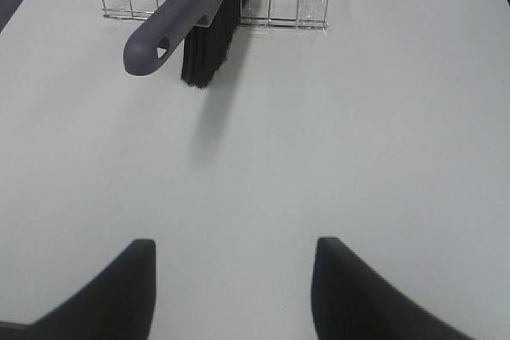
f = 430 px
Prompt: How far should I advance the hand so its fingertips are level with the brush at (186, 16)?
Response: 0.289 m from the fingertips.

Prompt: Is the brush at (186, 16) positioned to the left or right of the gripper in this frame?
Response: Left, I think.

